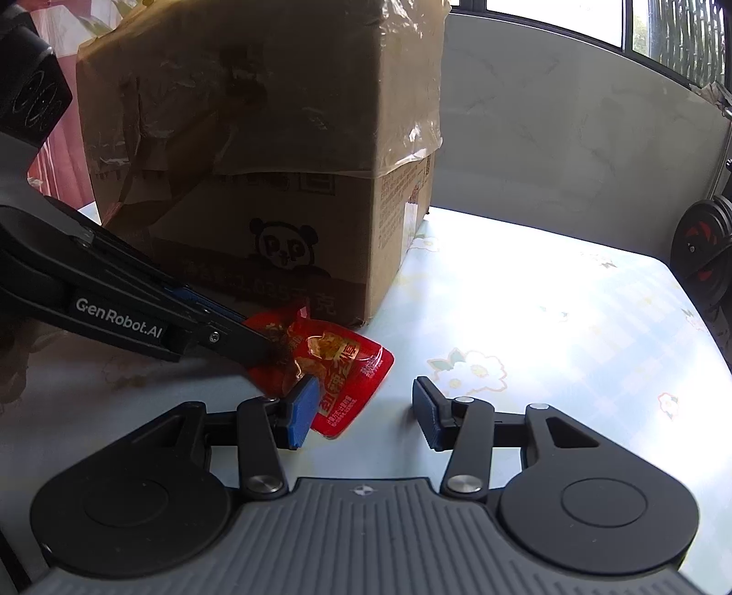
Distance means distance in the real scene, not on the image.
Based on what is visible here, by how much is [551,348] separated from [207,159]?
0.785 feet

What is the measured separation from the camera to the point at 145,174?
19.3 centimetres

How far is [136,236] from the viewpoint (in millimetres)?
246

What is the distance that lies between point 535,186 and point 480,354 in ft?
4.537

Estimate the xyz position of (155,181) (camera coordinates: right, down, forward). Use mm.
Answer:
(-144, -84, 191)

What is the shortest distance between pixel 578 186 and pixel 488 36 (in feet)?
2.429

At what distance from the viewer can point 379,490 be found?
0.055 m

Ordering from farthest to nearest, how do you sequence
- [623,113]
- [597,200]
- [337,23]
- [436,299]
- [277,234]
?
[597,200], [623,113], [436,299], [277,234], [337,23]

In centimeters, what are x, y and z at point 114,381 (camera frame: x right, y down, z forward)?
(-15.5, 4.8, 16.6)

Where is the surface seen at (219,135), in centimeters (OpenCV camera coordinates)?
(-7.9, -9.2, 15.8)

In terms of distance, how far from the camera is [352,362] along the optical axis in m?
0.164

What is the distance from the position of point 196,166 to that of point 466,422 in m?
0.182

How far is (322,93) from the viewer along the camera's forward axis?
0.133 m

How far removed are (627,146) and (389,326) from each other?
1.537 metres

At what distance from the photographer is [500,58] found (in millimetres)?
1006

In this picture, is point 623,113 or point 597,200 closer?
point 623,113

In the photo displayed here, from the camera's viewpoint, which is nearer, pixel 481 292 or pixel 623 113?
pixel 481 292

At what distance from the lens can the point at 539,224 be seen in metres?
1.374

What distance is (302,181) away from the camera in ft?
0.544

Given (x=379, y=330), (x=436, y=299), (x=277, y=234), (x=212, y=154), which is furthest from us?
(x=436, y=299)

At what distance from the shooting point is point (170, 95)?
0.154 metres

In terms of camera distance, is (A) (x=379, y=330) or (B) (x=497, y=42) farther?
(B) (x=497, y=42)

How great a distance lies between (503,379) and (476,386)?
0.060 feet
